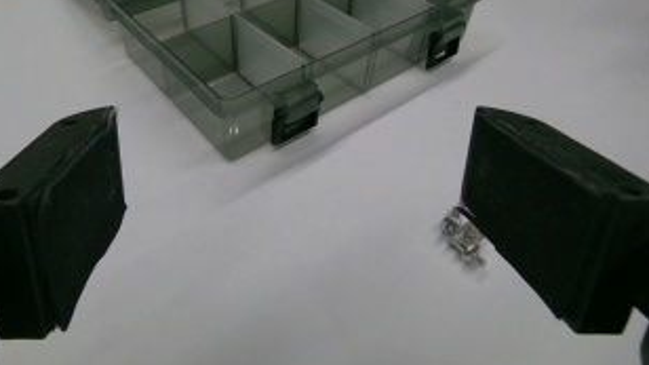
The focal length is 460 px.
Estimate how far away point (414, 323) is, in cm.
17.0
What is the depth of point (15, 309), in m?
0.068
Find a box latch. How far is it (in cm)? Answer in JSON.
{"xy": [298, 102], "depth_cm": 22.2}
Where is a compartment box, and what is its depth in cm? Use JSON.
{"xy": [272, 13], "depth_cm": 27.6}
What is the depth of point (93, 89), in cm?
27.8
